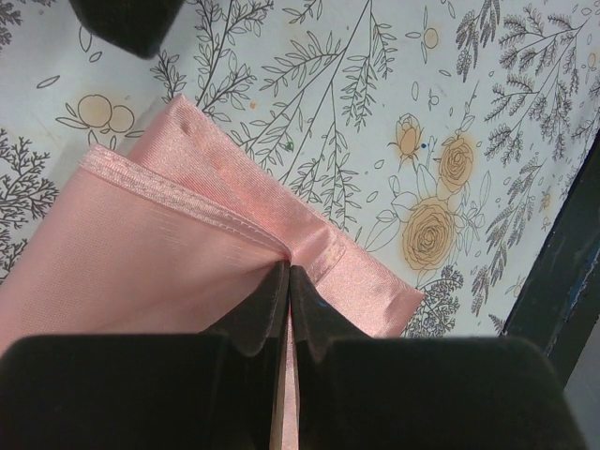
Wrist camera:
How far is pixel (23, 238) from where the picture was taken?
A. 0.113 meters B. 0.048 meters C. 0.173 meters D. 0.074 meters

A.

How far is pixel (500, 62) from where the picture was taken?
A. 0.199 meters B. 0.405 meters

A.

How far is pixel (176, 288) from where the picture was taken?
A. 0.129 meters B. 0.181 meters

A.

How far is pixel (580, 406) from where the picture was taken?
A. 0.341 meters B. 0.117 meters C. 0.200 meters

A.

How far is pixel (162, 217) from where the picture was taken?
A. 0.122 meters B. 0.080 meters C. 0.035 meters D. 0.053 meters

A.

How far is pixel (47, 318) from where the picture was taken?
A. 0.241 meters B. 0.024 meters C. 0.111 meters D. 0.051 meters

C.

